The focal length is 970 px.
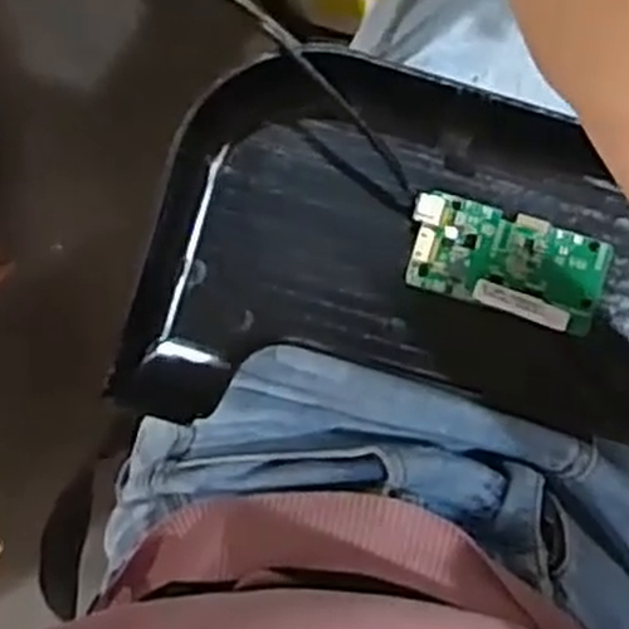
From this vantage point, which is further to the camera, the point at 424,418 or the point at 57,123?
the point at 57,123

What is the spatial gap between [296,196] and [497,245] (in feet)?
0.34

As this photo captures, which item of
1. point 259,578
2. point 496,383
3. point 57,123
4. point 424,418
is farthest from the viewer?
point 57,123

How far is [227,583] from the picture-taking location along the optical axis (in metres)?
0.42

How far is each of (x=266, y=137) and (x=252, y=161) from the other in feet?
0.04

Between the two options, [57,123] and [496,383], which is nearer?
[496,383]

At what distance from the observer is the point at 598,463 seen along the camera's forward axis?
45.6cm

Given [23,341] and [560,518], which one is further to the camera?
[23,341]

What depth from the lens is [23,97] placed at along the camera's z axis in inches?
42.49

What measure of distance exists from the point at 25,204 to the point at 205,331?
0.68m

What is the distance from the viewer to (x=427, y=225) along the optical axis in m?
0.47

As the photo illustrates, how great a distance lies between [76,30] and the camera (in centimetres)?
106.8

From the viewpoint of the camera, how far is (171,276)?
0.48 meters

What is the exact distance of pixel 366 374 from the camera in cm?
47.5

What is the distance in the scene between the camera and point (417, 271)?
475 millimetres

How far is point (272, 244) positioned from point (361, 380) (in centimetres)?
8.1

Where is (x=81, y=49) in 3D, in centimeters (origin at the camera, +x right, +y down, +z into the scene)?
(-25.0, -28.6, 107.1)

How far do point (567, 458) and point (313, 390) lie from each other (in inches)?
5.00

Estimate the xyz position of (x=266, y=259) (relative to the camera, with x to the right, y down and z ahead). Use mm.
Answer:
(-24, -27, 485)

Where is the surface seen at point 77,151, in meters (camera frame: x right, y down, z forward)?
(-0.258, -0.179, 1.089)

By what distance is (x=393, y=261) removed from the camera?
47.6cm

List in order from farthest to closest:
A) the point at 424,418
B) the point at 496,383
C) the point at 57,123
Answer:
the point at 57,123 > the point at 496,383 > the point at 424,418
